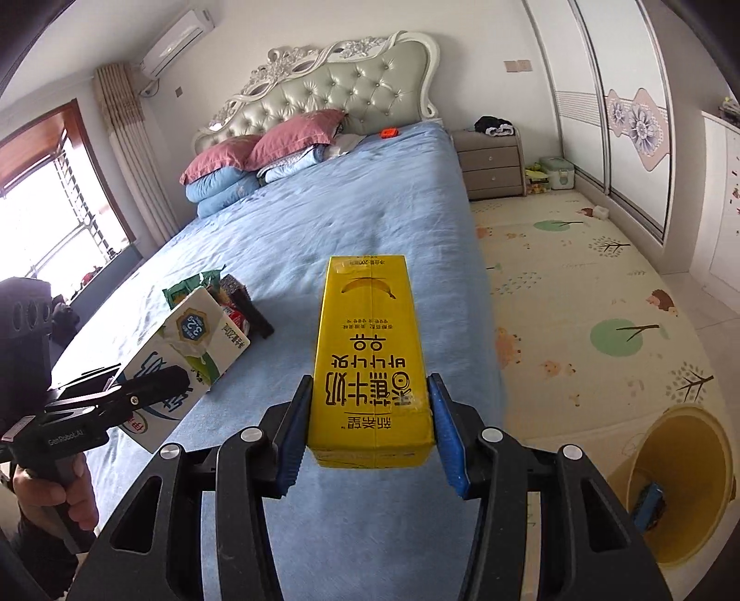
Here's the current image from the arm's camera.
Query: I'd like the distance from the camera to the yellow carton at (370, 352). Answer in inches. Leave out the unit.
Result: 4.8
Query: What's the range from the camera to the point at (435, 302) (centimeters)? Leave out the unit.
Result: 26.9
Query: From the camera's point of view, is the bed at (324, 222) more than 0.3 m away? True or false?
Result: true
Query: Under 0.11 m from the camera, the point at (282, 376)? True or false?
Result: false
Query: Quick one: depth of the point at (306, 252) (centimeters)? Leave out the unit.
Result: 46.3
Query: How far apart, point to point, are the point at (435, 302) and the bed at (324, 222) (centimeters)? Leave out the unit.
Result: 36.0
